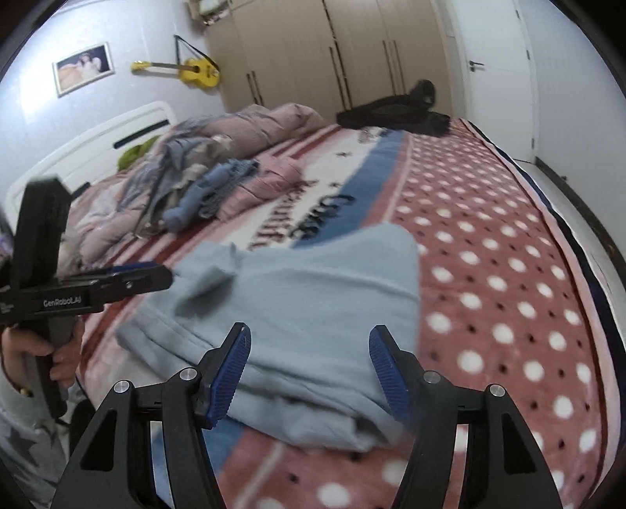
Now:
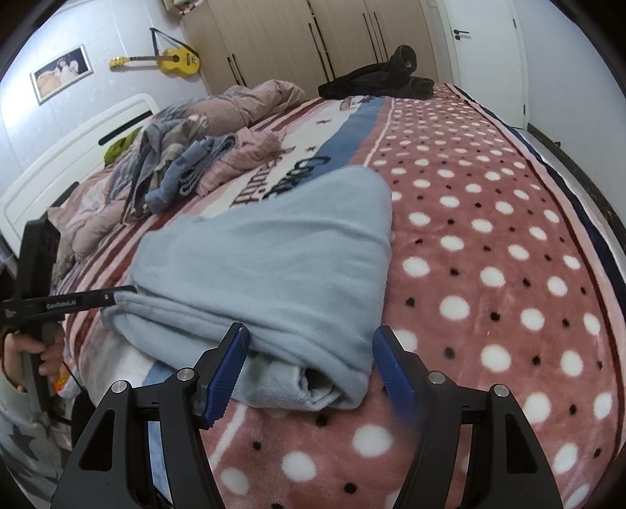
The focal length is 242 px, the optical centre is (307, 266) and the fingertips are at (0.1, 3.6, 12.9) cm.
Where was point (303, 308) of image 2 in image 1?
[347, 362]
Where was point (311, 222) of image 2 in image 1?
[351, 278]
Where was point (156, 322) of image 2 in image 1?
[179, 356]
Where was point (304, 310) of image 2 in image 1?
[349, 364]
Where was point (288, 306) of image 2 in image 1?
[332, 360]
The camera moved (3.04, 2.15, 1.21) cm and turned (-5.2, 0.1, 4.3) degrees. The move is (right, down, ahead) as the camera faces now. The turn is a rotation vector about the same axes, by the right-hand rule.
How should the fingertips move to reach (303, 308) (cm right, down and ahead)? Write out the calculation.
Same point in image 1: (347, 362)
Lens distortion: too large to triangulate
Depth ≈ 11.9 cm
Right of the camera = (x - centre x) * depth / focal length = (303 - 307) * 11.9 / 242 = -0.2 cm
Down from the camera = (y - centre y) * depth / focal length = (308 - 266) * 11.9 / 242 = 2.1 cm
Offset = (right, down, depth) - fingertips = (-0.2, 2.1, 11.9) - (0.1, 3.6, 12.9) = (-0.3, -1.5, -1.0) cm
If I closed now, would that point be between the fingertips? maybe
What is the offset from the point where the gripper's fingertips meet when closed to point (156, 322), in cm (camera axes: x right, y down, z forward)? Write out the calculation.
Same point in image 1: (179, 356)
Lens distortion: too large to triangulate
Depth ≈ 17.5 cm
Right of the camera ≈ -13.1 cm
Down from the camera ≈ 4.8 cm
Offset = (right, down, depth) - fingertips = (-13.1, 4.8, 17.5) - (0.1, 3.6, 12.9) = (-13.2, 1.2, 4.6) cm
If I closed now, would that point be between the fingertips? no
